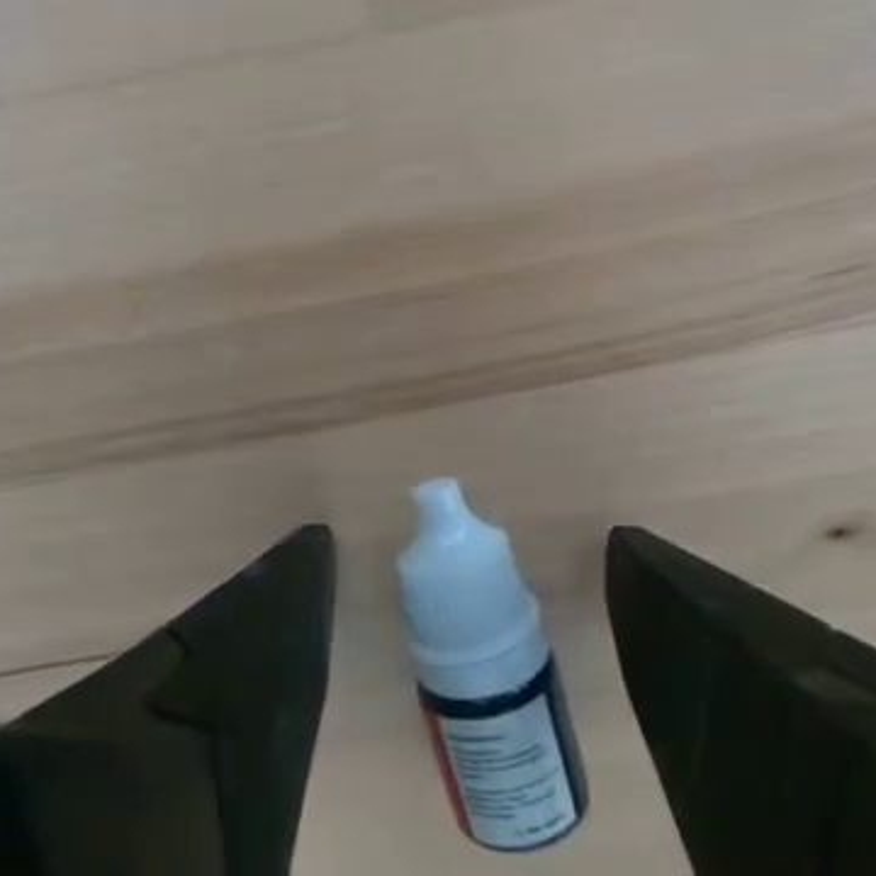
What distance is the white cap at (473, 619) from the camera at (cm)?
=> Estimated at 9.0 centimeters.
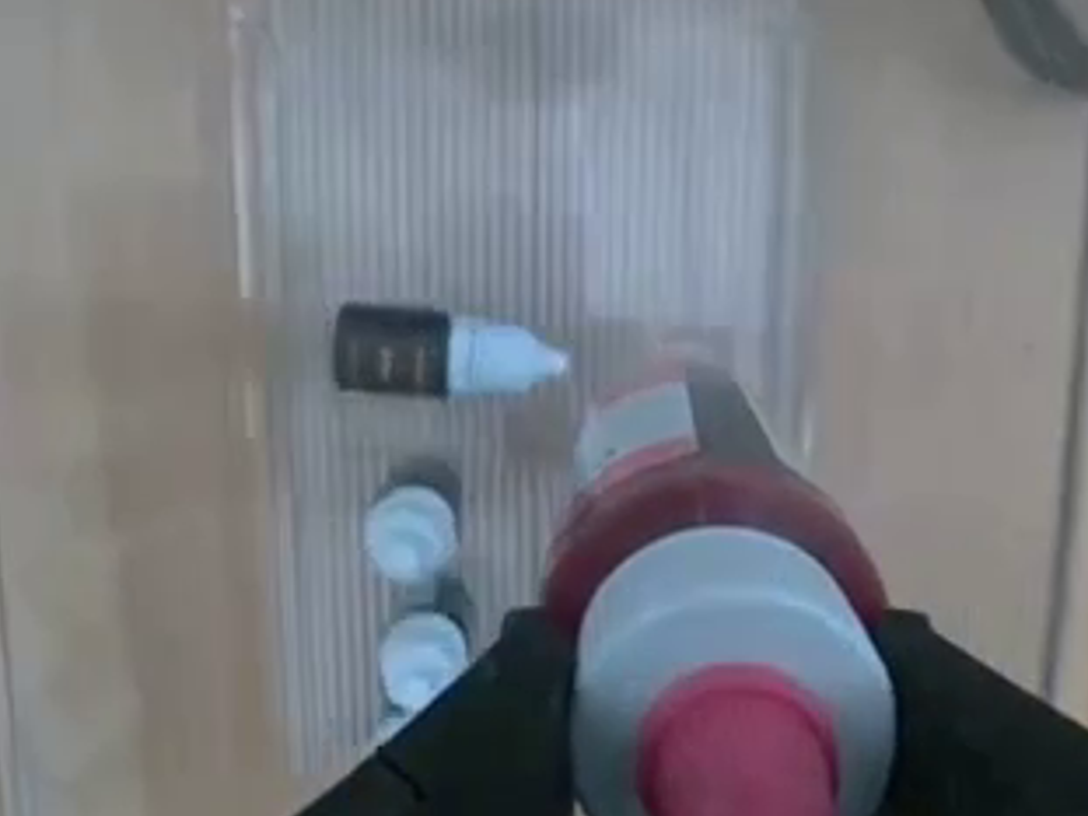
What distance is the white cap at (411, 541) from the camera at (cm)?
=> Estimated at 22.3 centimeters.
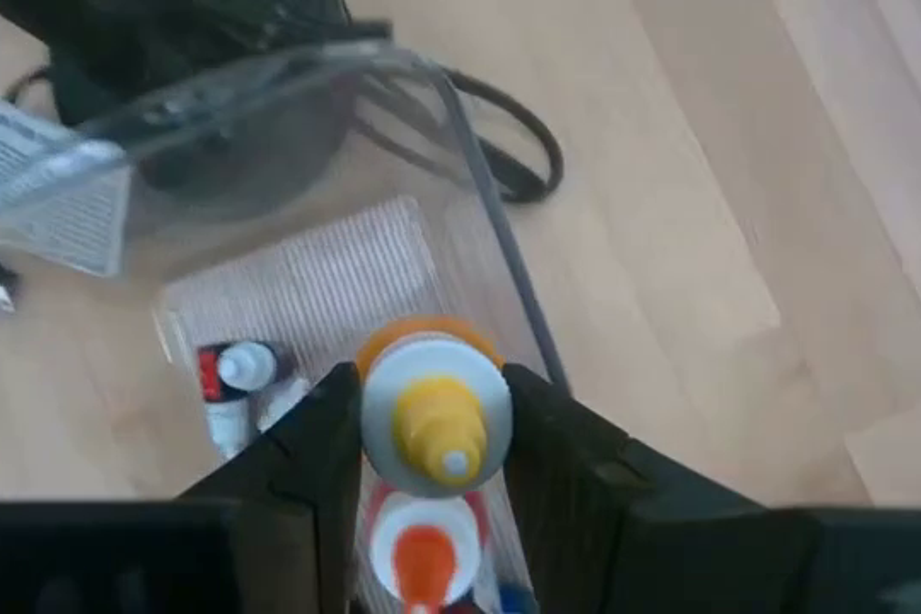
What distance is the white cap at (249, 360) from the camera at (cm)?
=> Estimated at 21.2 centimeters.
